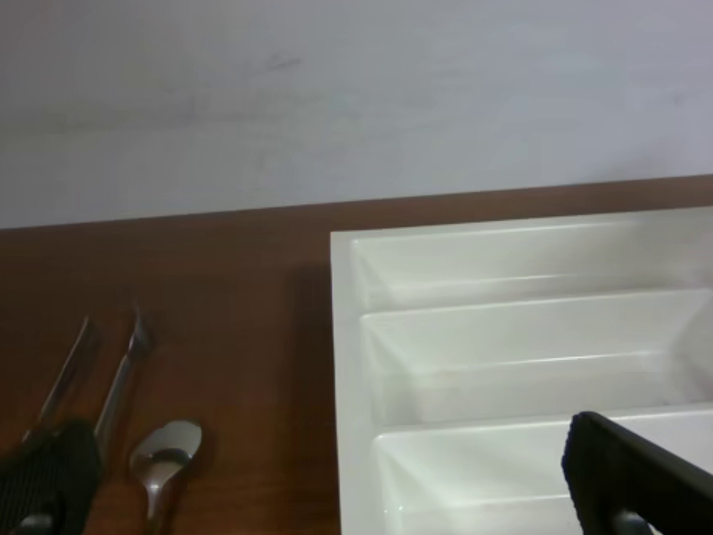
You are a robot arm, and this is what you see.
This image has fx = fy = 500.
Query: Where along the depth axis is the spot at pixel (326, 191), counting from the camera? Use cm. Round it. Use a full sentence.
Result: The spot at pixel (326, 191) has a depth from the camera of 62 centimeters.
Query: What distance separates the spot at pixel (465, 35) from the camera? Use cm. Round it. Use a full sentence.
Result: The camera sees the spot at pixel (465, 35) at a depth of 55 centimeters.
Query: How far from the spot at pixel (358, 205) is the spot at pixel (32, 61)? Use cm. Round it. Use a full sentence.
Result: The distance from the spot at pixel (32, 61) to the spot at pixel (358, 205) is 40 centimeters.
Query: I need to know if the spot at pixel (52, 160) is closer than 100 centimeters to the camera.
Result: Yes
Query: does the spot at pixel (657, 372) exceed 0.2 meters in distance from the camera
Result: Yes
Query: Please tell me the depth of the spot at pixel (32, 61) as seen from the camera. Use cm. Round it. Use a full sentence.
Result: The camera sees the spot at pixel (32, 61) at a depth of 53 centimeters.
